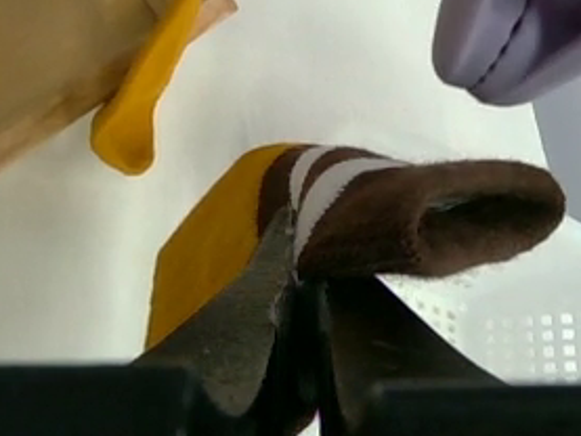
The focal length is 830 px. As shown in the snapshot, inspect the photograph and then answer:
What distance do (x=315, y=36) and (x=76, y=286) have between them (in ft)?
0.83

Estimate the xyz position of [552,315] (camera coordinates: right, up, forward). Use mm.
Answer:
(176, -65, 559)

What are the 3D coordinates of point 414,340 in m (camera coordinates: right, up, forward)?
(0.013, -0.013, 0.090)

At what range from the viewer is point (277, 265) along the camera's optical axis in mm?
117

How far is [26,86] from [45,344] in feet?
0.41

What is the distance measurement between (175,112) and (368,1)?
0.21 meters

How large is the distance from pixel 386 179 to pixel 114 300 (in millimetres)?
329

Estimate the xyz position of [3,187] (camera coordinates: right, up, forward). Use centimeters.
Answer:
(-13.8, 1.5, 39.8)

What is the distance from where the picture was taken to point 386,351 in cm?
8.7

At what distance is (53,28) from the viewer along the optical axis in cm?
42.7

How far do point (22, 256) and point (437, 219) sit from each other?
31.5 cm

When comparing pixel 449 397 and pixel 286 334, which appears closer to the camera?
pixel 449 397

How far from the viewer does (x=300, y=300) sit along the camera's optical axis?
105mm

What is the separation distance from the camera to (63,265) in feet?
1.35

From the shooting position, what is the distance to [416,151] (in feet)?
1.52

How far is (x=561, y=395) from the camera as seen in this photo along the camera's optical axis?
34mm

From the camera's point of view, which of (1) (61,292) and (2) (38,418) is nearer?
(2) (38,418)

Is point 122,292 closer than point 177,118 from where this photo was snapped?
Yes

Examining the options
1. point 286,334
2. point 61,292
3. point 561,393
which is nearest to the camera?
point 561,393

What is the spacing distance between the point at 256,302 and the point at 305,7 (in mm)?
490

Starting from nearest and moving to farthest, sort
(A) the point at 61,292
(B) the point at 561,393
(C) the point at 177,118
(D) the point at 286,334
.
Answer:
(B) the point at 561,393, (D) the point at 286,334, (A) the point at 61,292, (C) the point at 177,118

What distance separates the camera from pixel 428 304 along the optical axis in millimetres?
576

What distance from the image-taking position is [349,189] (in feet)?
0.39
